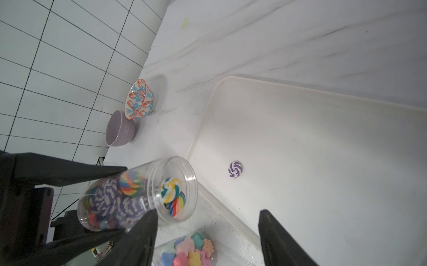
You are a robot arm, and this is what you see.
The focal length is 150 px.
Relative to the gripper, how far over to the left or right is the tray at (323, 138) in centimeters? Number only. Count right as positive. 15.3
